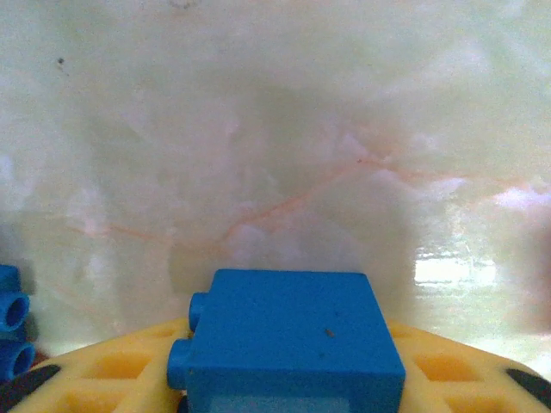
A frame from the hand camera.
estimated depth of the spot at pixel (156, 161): 78 millimetres
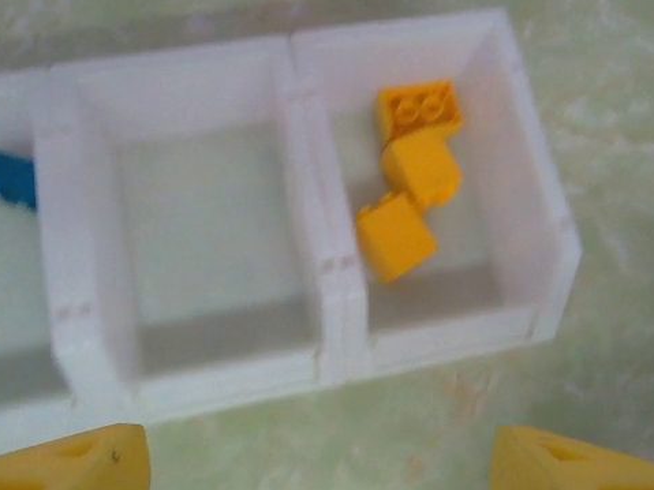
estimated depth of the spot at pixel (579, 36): 392 millimetres
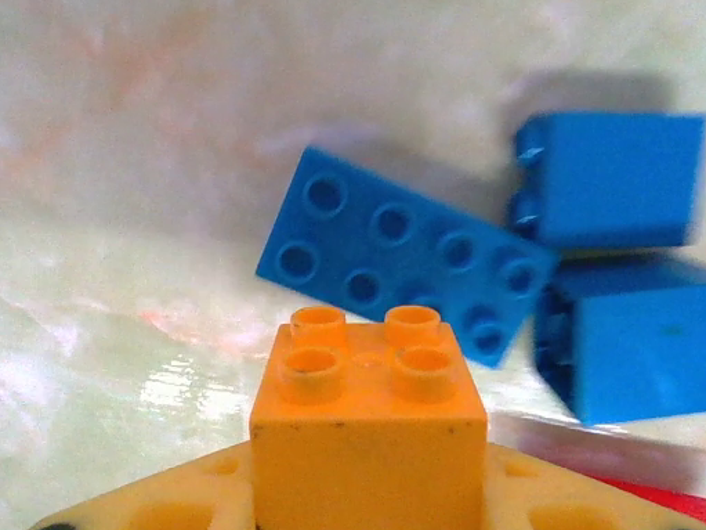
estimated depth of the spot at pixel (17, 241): 140 millimetres
